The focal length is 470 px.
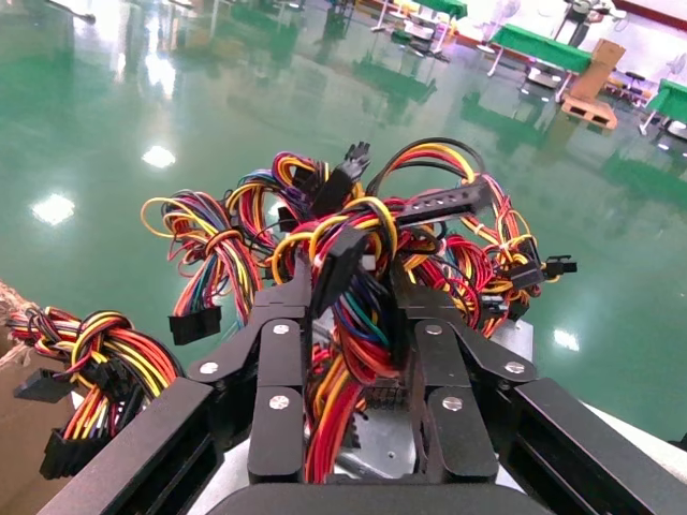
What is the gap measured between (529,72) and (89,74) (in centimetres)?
475.4

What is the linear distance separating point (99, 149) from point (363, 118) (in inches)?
71.79

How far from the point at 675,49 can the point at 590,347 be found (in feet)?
16.904

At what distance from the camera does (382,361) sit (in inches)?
5.68

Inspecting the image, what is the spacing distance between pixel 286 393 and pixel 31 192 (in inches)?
83.71

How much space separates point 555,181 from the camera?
3.458 metres

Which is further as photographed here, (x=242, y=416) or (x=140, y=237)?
(x=140, y=237)

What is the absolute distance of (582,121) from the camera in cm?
480.4

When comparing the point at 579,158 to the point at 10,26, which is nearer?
the point at 10,26

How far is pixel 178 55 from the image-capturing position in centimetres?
332.1

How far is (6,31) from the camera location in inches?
112.82

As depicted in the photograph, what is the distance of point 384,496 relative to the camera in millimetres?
66

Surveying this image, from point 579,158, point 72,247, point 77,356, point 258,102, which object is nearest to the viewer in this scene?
point 77,356

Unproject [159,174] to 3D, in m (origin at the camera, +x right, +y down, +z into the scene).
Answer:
(-0.860, -0.388, 2.140)

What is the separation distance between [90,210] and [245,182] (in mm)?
1743

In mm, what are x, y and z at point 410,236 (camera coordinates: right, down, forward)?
(22, -7, 158)

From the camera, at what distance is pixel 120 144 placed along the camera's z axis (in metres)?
2.246

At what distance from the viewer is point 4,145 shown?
1.978 metres

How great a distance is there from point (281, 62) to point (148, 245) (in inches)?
99.67

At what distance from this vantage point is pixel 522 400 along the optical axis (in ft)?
0.319

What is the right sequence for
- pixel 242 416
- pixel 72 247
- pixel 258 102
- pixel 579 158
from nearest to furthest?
pixel 242 416
pixel 72 247
pixel 258 102
pixel 579 158

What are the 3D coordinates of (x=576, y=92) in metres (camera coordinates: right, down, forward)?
(2.600, -1.842, 5.364)

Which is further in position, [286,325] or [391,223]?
[391,223]
